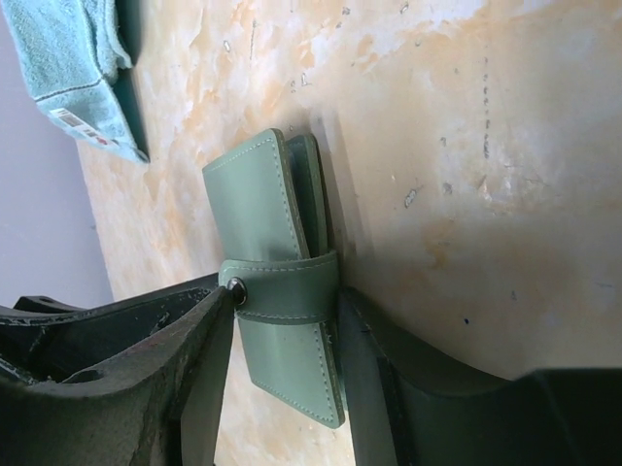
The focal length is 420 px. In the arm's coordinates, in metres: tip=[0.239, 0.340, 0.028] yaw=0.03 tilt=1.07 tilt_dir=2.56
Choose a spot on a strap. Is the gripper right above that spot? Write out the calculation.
Strap: at (291, 285)
Going straight down, the gripper lands at: (287, 293)
Gap right in the picture ≈ 0.005 m
Gap up in the picture ≈ 0.006 m
Picture right, in the arm's axes = (cos(yaw), sin(yaw)) = (cos(0.03), sin(0.03)) = (1.000, 0.030)
Picture up, in the arm's axes = (-sin(yaw), cos(yaw)) = (-0.030, 1.000)
Move = gap right * picture right + gap up * picture up = 0.005 * (1.000, 0.030) + 0.006 * (-0.030, 1.000) = (0.005, 0.006) m
Goal = tip + move = (0.239, 0.340) + (0.005, 0.006) = (0.244, 0.346) m
Length of the move = sqrt(0.005^2 + 0.006^2) = 0.008 m
Lined up (within 0.02 m)? 0.008 < 0.02, so yes
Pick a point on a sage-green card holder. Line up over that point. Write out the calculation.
Sage-green card holder: at (262, 179)
Going straight down, the gripper lands at: (287, 293)
Gap right in the picture ≈ -0.019 m
Gap up in the picture ≈ 0.038 m
Picture right, in the arm's axes = (cos(yaw), sin(yaw)) = (cos(0.03), sin(0.03)) = (1.000, 0.030)
Picture up, in the arm's axes = (-sin(yaw), cos(yaw)) = (-0.030, 1.000)
Move = gap right * picture right + gap up * picture up = -0.019 * (1.000, 0.030) + 0.038 * (-0.030, 1.000) = (-0.020, 0.037) m
Goal = tip + move = (0.239, 0.340) + (-0.020, 0.037) = (0.219, 0.377) m
Length of the move = sqrt((-0.020)^2 + 0.037^2) = 0.042 m
Lined up before the move (within 0.02 m)? 0.042 >= 0.02, so no
